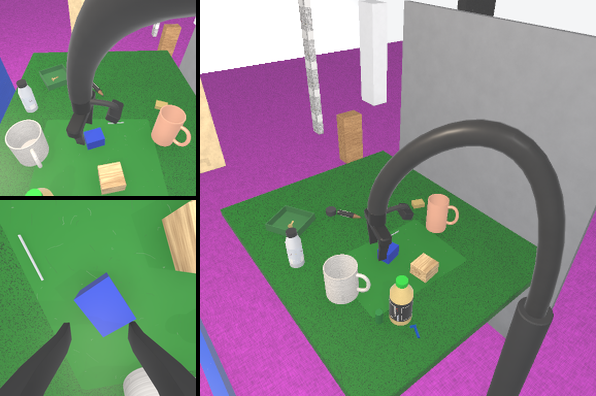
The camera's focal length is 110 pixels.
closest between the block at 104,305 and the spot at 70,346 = block at 104,305
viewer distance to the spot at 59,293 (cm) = 14.7
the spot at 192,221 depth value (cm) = 8.6
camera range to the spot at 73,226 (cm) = 12.2
